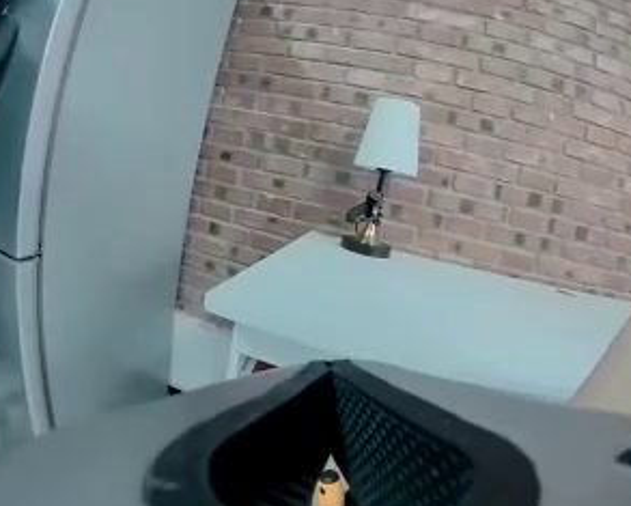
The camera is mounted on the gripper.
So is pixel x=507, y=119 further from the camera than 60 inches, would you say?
no

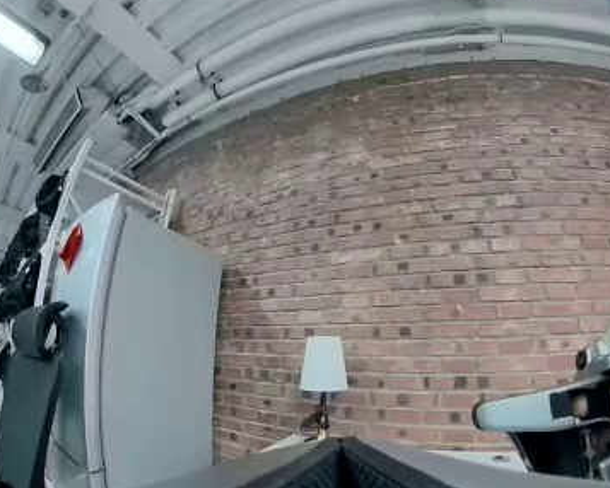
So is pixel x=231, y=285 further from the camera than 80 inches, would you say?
no

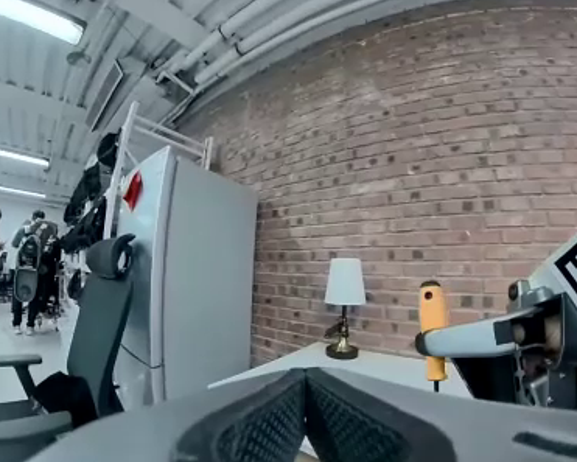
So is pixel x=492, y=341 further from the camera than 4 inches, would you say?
yes

